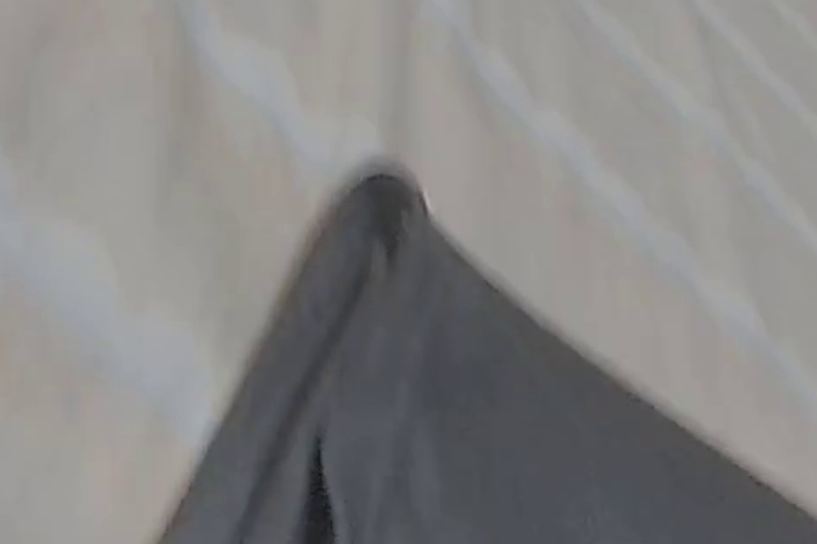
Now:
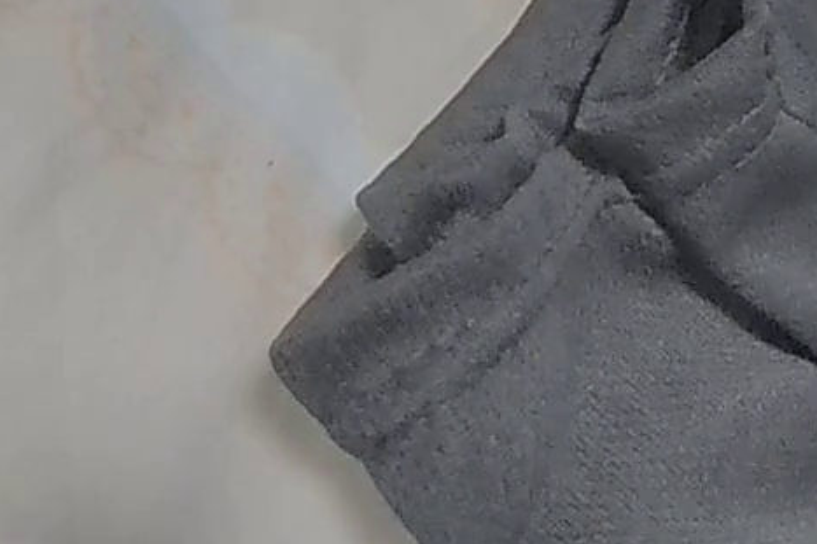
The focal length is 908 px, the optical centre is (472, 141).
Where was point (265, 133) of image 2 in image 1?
out of view
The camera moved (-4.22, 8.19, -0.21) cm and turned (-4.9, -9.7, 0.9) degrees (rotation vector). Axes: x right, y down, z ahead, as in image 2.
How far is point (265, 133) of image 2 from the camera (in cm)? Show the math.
In image 1: out of view, so can't triangulate
Estimated depth ≈ 13.3 cm
